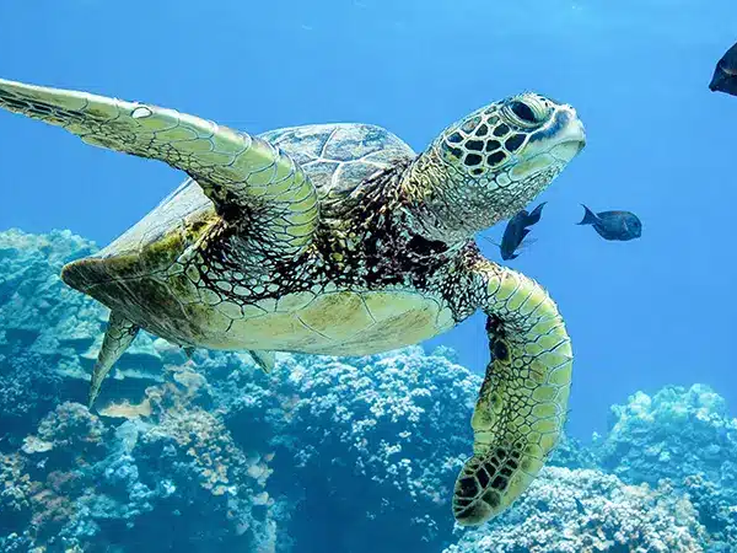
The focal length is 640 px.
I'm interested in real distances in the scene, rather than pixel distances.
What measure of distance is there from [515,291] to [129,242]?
7.51 feet

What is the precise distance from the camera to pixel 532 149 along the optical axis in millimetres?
2656

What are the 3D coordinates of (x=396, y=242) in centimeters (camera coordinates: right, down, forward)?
(15, -17, 313)

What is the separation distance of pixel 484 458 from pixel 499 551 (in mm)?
4077

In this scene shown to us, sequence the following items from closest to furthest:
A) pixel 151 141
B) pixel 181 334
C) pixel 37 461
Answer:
pixel 151 141 < pixel 181 334 < pixel 37 461

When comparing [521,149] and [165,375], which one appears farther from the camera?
[165,375]

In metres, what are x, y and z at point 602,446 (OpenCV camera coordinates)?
(6.29, 4.55, 16.50)

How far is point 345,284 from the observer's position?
3233 mm

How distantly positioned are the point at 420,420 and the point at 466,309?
5571mm

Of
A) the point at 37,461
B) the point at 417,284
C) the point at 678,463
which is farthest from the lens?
the point at 678,463

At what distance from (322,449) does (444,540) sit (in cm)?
206

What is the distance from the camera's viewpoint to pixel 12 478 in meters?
8.80

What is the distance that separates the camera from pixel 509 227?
5262 mm

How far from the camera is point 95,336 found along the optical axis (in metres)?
10.1

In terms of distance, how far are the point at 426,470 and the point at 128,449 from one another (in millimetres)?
4163

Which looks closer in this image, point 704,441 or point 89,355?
point 89,355

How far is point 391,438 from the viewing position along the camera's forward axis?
343 inches

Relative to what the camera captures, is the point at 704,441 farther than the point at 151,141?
Yes

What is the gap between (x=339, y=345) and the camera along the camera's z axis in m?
4.19

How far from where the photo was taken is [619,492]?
862cm

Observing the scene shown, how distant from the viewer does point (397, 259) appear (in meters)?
3.19

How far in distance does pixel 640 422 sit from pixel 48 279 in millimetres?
13181

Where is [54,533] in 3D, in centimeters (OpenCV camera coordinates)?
(-401, 334, 872)
